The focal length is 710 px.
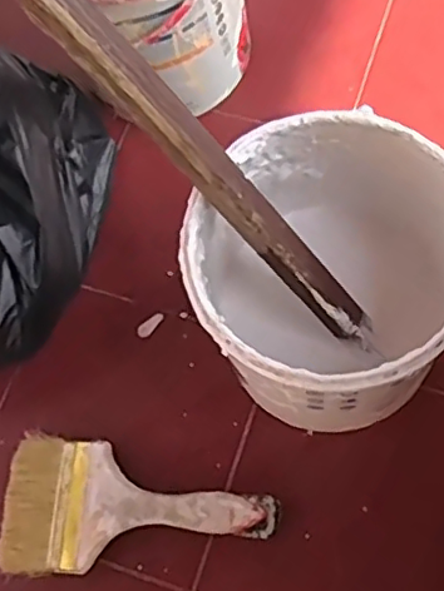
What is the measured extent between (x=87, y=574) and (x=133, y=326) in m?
0.196

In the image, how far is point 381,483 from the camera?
542 mm

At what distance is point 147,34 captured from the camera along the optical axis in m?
0.548

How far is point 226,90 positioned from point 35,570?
439 millimetres

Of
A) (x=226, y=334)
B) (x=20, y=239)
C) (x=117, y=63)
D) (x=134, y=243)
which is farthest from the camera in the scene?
(x=134, y=243)

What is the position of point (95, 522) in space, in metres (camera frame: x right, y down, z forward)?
(-0.092, 0.169, 0.543)

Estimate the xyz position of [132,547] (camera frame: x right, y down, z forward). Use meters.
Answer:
(-0.066, 0.190, 0.547)

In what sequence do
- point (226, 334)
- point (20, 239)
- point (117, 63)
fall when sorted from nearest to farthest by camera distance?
1. point (117, 63)
2. point (226, 334)
3. point (20, 239)

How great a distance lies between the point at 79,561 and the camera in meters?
0.537

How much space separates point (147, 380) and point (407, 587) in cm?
25.9

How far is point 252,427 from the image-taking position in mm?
565

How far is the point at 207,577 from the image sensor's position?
53.7 centimetres

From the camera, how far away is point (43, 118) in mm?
574

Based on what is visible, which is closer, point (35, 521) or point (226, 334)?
point (226, 334)

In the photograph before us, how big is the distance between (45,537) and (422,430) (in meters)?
0.298

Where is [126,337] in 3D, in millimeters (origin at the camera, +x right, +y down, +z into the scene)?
(-80, 35, 614)

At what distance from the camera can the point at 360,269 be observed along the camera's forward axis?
0.553 meters

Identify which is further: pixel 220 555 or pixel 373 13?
pixel 373 13

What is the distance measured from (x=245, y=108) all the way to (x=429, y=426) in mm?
334

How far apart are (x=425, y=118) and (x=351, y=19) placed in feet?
0.423

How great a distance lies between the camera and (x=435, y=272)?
53.1 cm

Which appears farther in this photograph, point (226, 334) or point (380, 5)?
point (380, 5)

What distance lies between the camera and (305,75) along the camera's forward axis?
664 millimetres
